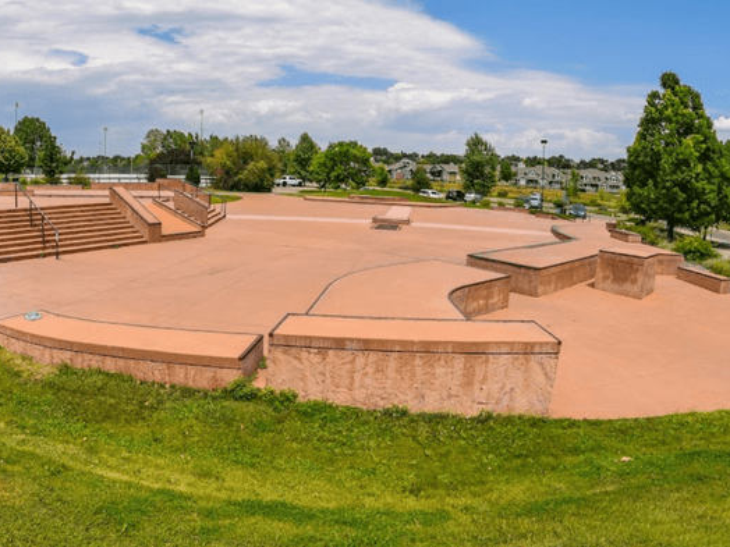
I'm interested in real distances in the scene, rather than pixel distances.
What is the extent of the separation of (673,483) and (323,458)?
3.61 metres

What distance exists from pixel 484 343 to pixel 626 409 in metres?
2.44

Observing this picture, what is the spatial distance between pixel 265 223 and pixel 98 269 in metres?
12.6

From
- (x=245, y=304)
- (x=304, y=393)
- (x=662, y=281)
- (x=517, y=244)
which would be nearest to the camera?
(x=304, y=393)

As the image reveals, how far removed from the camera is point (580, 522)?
16.6 ft

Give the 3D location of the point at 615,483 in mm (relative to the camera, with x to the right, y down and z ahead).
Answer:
(2571, 2162, 6022)

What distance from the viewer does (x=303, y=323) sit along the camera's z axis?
841 cm

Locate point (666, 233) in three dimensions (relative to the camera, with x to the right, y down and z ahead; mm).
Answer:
(20269, -2715, 39243)

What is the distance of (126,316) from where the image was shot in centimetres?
1089

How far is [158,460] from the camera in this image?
630cm

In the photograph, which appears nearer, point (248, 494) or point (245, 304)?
point (248, 494)

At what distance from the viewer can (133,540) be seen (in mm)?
4743

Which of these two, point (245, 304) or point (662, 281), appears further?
point (662, 281)

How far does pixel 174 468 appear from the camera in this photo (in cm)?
615

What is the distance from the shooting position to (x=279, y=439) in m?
6.93

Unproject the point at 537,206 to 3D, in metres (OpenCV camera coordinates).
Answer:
(14.02, -5.45, 47.94)

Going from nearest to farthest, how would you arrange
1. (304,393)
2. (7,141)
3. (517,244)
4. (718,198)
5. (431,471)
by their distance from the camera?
(431,471), (304,393), (517,244), (718,198), (7,141)

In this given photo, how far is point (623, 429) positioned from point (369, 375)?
3313 millimetres

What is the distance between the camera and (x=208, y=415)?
7.27 m

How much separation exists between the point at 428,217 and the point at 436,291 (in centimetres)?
2274

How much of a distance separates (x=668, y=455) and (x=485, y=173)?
58.1 metres

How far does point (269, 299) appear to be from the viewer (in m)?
12.5

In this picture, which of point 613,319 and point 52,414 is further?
point 613,319
